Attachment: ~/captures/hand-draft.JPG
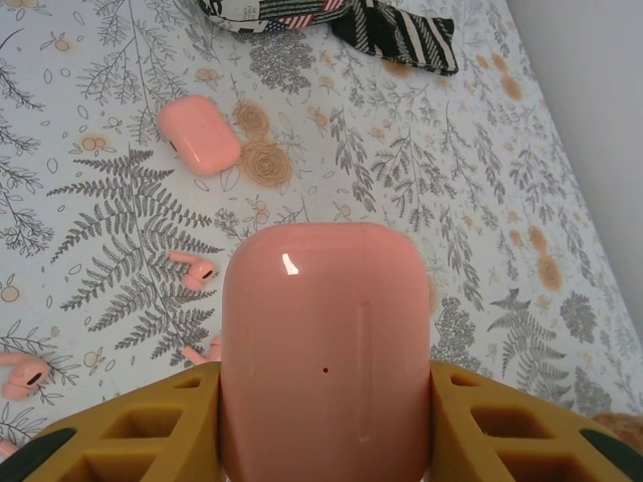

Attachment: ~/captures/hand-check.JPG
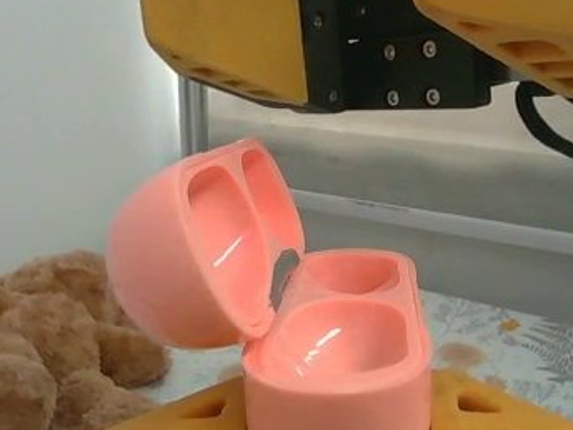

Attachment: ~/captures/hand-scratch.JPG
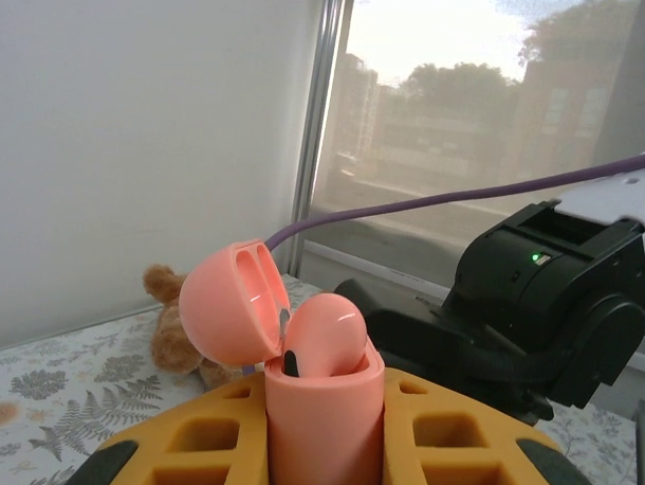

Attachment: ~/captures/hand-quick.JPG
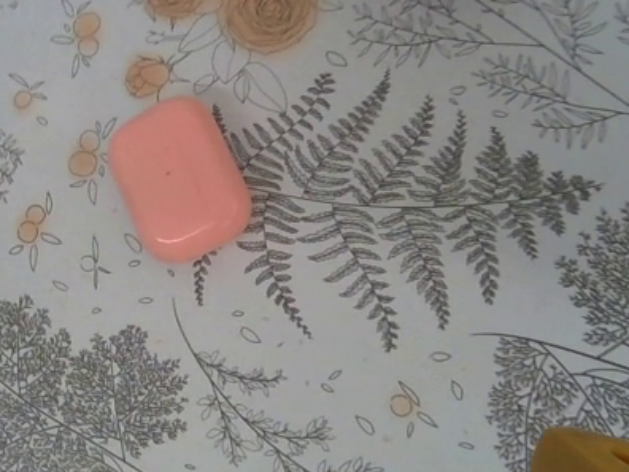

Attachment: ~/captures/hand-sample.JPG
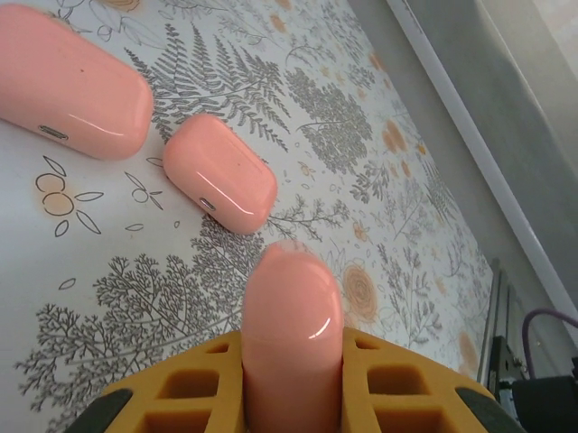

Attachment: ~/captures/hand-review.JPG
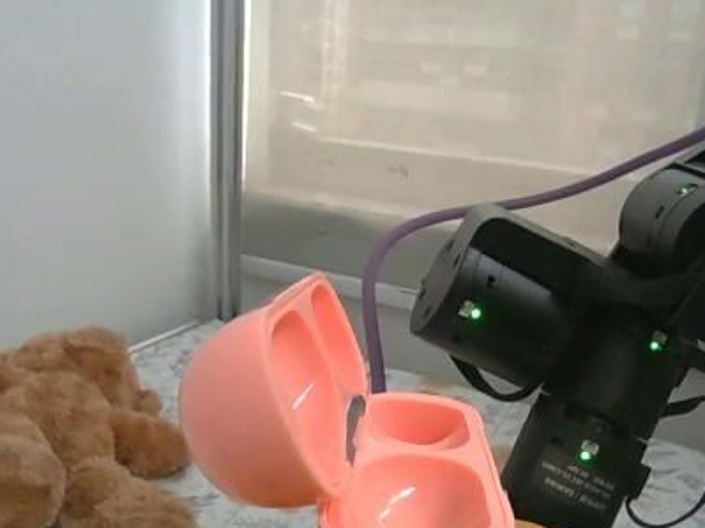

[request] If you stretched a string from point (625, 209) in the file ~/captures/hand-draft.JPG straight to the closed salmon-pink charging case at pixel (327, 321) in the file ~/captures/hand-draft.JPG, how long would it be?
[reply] 628mm
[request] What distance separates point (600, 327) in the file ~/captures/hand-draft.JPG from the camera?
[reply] 454mm
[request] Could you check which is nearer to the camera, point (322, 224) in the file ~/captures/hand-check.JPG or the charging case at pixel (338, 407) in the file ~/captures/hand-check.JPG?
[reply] The charging case at pixel (338, 407) in the file ~/captures/hand-check.JPG
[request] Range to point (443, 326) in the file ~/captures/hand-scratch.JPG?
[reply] 187mm
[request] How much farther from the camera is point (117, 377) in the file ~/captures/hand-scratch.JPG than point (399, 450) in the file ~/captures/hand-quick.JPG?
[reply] 312mm
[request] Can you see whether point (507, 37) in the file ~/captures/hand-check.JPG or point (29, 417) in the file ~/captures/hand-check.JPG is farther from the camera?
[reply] Point (29, 417) in the file ~/captures/hand-check.JPG
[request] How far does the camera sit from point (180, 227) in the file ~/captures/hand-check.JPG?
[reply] 68mm
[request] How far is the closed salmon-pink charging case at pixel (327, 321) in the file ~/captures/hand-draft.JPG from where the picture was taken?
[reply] 76mm
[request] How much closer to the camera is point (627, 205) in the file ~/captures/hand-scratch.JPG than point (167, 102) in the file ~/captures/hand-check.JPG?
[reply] 766mm
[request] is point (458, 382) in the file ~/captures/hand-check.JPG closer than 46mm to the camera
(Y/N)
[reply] N
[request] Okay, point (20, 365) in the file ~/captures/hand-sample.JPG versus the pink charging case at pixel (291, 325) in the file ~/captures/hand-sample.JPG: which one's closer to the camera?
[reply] The pink charging case at pixel (291, 325) in the file ~/captures/hand-sample.JPG
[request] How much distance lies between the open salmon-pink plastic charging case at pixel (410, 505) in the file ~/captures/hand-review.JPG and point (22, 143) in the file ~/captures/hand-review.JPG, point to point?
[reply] 749mm
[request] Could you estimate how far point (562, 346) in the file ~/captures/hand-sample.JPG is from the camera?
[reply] 614mm
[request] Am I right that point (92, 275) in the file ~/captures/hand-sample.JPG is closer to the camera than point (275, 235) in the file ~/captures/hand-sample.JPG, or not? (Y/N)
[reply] Y
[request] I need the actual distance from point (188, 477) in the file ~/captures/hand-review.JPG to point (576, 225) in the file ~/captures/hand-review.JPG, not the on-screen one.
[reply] 504mm
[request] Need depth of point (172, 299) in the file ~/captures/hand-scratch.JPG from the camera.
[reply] 600mm
